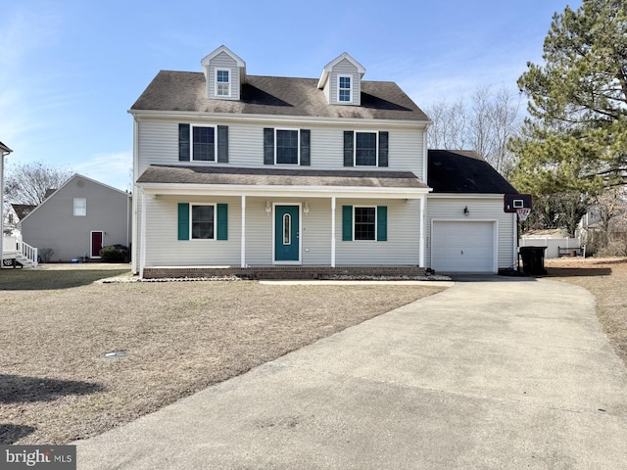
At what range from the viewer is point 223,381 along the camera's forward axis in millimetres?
4508

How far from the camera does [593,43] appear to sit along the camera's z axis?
17.6 meters

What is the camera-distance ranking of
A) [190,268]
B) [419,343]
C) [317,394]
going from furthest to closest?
[190,268], [419,343], [317,394]

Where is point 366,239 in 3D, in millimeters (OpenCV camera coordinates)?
(1962, 162, 16375)

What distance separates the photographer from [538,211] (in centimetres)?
3544

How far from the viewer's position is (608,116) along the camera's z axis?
59.8ft

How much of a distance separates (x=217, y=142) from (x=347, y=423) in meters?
13.7

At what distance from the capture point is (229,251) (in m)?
15.7

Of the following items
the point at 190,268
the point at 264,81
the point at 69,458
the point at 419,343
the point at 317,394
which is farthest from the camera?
the point at 264,81

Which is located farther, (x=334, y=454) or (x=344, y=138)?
(x=344, y=138)

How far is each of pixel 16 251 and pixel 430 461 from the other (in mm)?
23530

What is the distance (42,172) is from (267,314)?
5017cm

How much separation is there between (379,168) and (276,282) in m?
6.23

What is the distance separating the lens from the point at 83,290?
1160 cm

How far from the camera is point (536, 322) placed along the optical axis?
776cm

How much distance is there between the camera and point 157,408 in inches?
149

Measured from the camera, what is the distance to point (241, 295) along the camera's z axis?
10.6 metres

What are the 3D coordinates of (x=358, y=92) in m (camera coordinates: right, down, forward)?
(1.72, -5.51, 17.22)

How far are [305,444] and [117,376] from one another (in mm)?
2387

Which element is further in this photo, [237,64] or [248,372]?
[237,64]

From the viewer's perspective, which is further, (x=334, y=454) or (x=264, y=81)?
(x=264, y=81)

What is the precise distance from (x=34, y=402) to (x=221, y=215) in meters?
12.0

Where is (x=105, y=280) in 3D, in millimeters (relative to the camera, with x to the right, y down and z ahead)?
(-6462, 1414, 13828)
